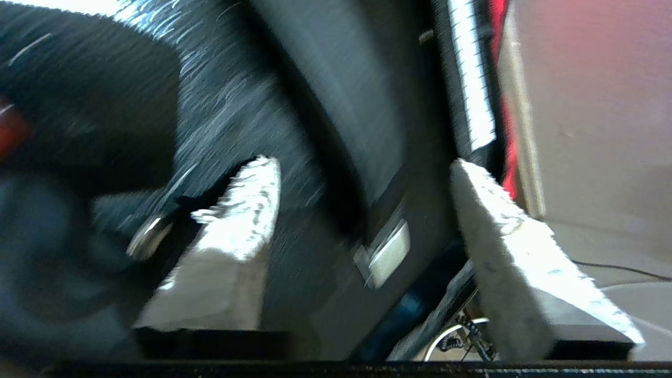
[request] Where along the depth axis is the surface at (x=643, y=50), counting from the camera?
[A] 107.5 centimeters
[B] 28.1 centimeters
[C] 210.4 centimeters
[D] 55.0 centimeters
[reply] [B] 28.1 centimeters
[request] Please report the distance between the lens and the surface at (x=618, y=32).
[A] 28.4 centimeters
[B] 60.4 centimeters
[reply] [A] 28.4 centimeters
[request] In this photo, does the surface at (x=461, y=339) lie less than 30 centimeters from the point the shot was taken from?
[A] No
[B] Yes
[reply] [A] No
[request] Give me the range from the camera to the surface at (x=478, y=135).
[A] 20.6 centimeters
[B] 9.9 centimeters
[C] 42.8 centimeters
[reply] [A] 20.6 centimeters
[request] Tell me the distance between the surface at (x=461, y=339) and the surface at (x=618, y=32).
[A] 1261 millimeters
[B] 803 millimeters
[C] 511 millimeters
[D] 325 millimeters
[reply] [C] 511 millimeters
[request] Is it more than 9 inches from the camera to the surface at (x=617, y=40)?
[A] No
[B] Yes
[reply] [B] Yes
